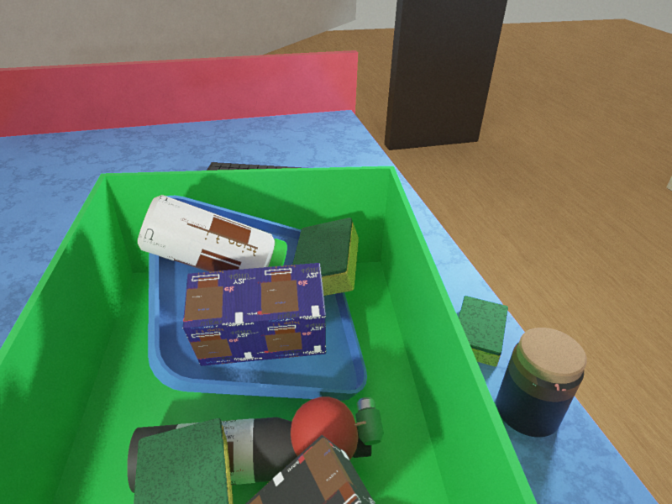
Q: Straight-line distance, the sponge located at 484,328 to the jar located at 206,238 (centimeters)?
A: 37.3 cm
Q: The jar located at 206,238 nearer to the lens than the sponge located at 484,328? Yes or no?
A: Yes
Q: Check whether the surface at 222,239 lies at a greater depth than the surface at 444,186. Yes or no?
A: No
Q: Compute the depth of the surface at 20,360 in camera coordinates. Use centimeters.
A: 43.8 cm
